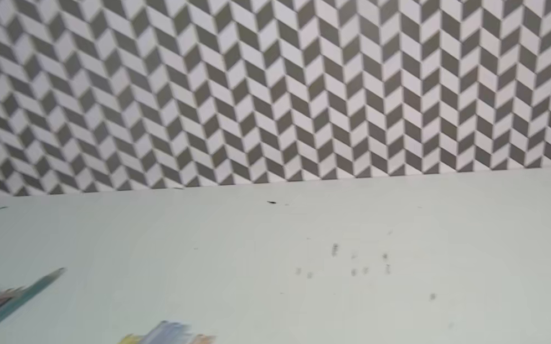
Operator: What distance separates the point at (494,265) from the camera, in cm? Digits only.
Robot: 28.6
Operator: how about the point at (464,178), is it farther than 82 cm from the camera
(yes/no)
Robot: no
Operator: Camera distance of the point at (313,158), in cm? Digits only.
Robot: 53.5
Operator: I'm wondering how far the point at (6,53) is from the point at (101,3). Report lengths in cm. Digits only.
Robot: 14.0
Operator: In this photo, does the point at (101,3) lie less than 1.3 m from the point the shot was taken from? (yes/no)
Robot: yes
